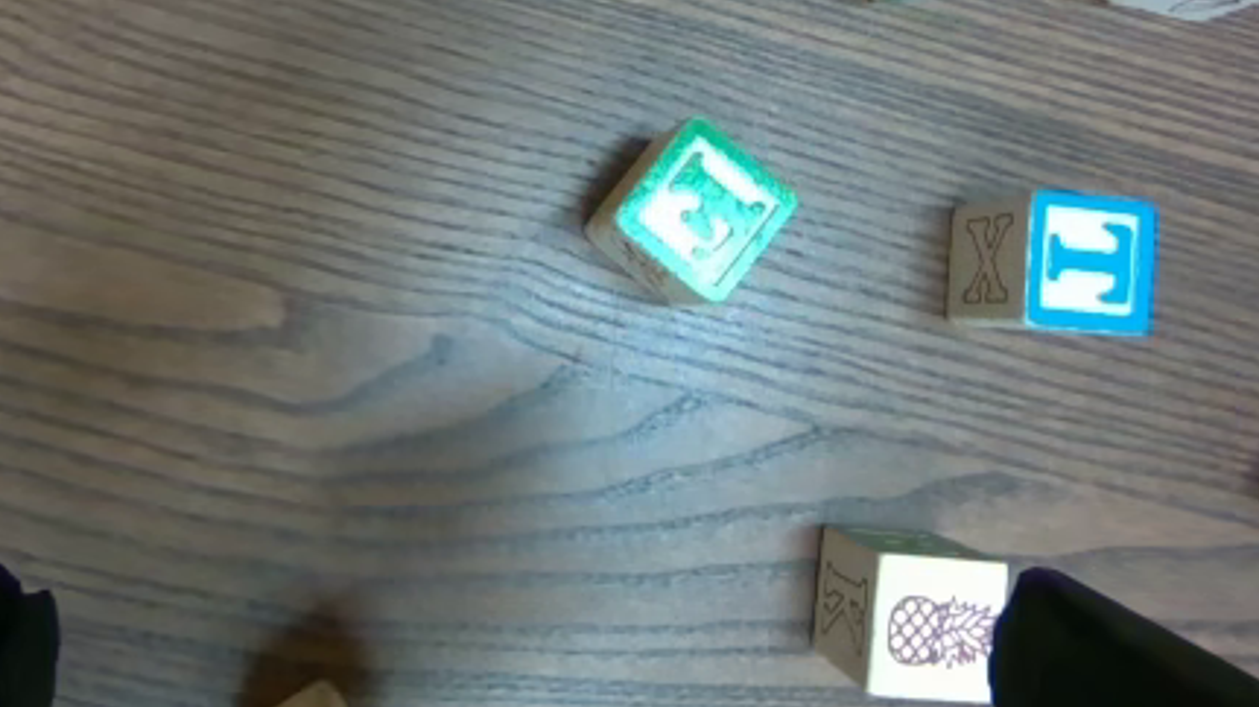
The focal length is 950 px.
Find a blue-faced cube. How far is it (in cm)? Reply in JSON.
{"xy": [1050, 249], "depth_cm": 20.9}
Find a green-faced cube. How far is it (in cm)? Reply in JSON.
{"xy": [693, 214], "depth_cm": 20.2}
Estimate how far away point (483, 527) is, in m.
0.225
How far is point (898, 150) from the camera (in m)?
0.239
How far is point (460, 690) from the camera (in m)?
0.223
